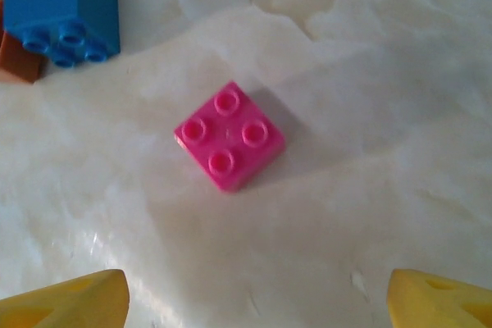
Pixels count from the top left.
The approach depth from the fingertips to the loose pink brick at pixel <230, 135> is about 0.05 meters.
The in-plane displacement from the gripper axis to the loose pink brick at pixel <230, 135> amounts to 0.01 meters to the left and 0.03 meters up.
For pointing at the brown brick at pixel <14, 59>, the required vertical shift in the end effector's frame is up.
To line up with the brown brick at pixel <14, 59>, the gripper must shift left.
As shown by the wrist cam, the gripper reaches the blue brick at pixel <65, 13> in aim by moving up.
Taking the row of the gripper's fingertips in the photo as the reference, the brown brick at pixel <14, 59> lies above it.
